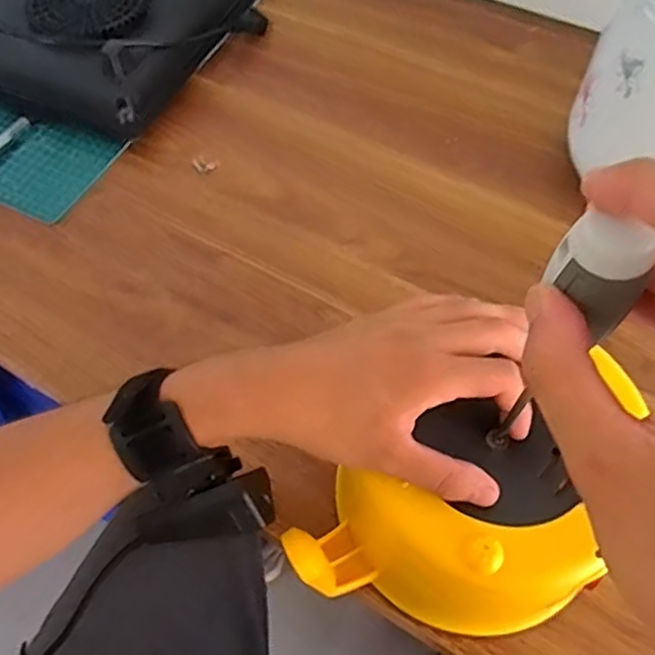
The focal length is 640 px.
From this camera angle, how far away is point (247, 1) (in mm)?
726

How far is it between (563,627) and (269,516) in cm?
20.1

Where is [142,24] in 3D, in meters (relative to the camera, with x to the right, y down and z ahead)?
(-0.185, -0.303, 0.635)

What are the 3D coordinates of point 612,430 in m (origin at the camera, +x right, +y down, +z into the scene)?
(0.075, 0.027, 0.171)

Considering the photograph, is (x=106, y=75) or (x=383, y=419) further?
(x=106, y=75)

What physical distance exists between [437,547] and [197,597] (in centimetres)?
34.1

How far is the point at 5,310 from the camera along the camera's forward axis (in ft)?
1.737

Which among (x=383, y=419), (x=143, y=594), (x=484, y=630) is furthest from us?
(x=143, y=594)

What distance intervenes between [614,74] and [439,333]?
0.279m

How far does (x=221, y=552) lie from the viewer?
0.590m

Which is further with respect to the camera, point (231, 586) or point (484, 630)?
point (231, 586)

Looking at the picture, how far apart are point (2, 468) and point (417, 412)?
8.19 inches

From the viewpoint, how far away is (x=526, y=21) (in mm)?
691

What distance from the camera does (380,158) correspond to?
60.7 cm

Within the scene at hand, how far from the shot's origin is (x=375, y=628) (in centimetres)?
107.7

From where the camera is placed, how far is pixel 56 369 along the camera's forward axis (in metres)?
0.506

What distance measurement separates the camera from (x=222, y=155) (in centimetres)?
60.5

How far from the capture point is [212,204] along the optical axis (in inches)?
23.01

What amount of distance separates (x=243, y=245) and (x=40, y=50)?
0.956 ft

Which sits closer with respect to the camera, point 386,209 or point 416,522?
point 416,522

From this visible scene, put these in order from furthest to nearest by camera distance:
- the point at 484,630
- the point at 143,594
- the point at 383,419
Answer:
the point at 143,594 > the point at 484,630 > the point at 383,419

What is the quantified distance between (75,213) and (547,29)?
51.6cm

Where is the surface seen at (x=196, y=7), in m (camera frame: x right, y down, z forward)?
(-0.140, -0.340, 0.677)
